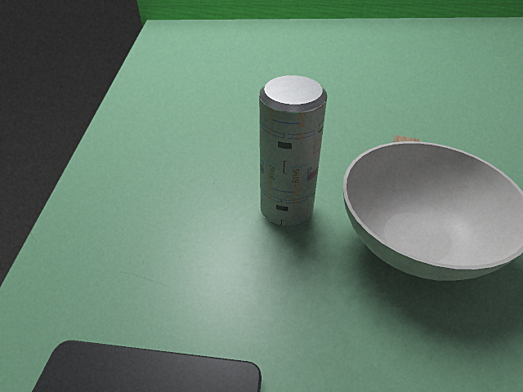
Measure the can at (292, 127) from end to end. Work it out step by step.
Actual span ≈ 13.7 cm
Edges: (292, 75), (292, 225)
Span in pixels = 225 - 75 = 150 px
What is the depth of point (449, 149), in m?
0.377
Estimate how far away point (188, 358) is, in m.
0.281
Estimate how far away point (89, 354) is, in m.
0.283
